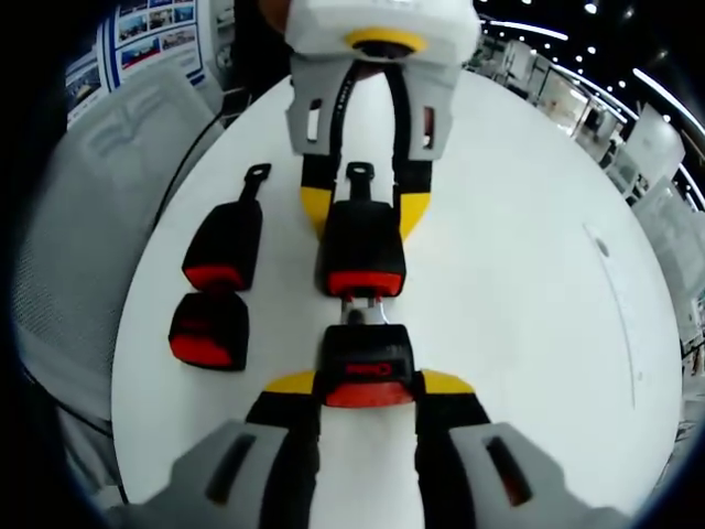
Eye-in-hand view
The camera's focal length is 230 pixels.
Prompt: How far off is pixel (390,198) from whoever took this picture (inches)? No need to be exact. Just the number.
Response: 8

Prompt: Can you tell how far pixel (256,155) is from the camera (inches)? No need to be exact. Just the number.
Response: 10

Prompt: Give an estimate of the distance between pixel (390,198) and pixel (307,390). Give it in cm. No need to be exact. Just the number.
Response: 18

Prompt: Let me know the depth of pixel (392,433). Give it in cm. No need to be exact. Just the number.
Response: 11

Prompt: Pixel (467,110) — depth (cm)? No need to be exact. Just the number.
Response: 40

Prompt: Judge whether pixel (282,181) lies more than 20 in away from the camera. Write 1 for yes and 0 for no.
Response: 0

